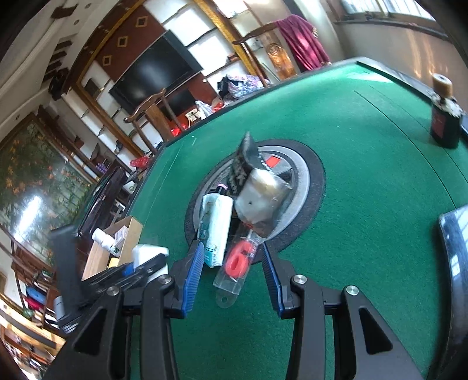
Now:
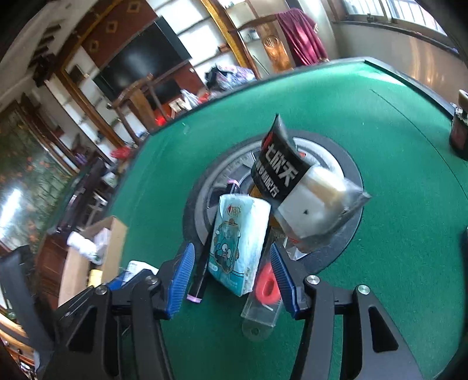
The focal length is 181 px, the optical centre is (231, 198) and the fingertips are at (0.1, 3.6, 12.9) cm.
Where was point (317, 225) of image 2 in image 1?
[261, 212]
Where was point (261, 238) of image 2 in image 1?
[225, 223]
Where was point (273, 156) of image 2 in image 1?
[236, 164]
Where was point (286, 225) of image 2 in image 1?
[241, 213]
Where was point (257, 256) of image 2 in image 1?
[223, 237]
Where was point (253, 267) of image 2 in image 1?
[219, 245]
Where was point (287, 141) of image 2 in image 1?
[244, 153]
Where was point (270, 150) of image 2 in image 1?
[236, 160]
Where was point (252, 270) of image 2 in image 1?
[220, 247]
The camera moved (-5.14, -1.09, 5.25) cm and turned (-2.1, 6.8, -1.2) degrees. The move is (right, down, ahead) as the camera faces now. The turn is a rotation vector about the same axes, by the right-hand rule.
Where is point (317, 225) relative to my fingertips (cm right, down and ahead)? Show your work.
Match in image 1: (261, 212)
Lens distortion: too large to triangulate
Depth by eye ≈ 11.0 cm
Right of the camera ≈ 5.7 cm
Down from the camera ≈ 1.8 cm
Offset = (right, down, depth) - fingertips = (5.7, 1.8, 11.0) - (0.1, 3.6, 12.9) = (5.6, -1.8, -1.9) cm
Would closing now pinch that exact spot? no
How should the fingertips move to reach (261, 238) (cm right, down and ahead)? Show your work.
Match in image 1: (225, 223)
Lens distortion: small
Corrected for the turn = (225, 223) rotated by (2.1, -6.8, 1.2) degrees = (203, 216)
Parallax in x = 203 - 261 = -58 px
Pixels from centre = 203 - 231 = -28 px
Depth = (focal length · move right - pixels from centre · move ahead) / parallax = (181 · (-5.14) - (-28) · 5.25) / (-58) = (-930.34 - (-147)) / (-58) = -783.34 / (-58) = 13.5 cm
Right of the camera = (x - centre x) · depth / focal length = (261 - 231) · 13.5 / 181 = 2.2 cm
Down from the camera = (y - centre y) · depth / focal length = (238 - 198) · 13.5 / 181 = 3.0 cm
Offset = (right, down, depth) - fingertips = (2.2, 3.0, 13.5) - (0.1, 3.6, 12.9) = (2.1, -0.6, 0.6) cm
Would closing now pinch that exact spot? maybe
